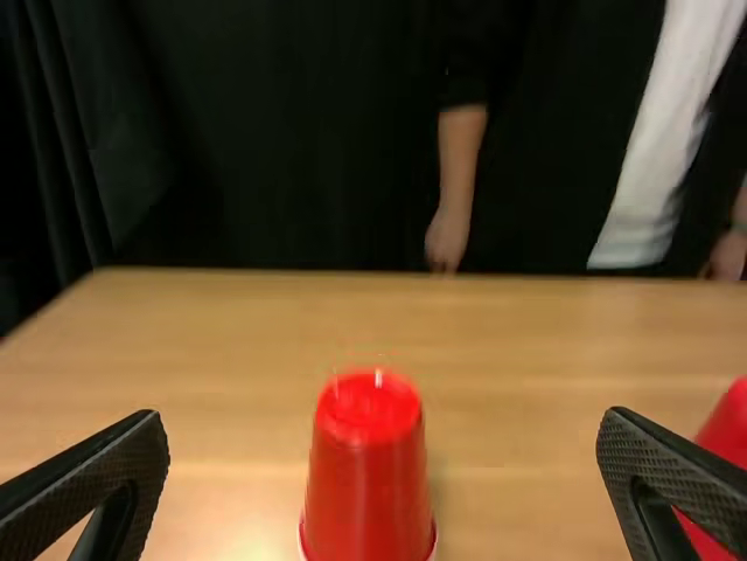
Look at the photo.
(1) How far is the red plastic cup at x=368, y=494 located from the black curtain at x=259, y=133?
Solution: Roughly 53.8 centimetres
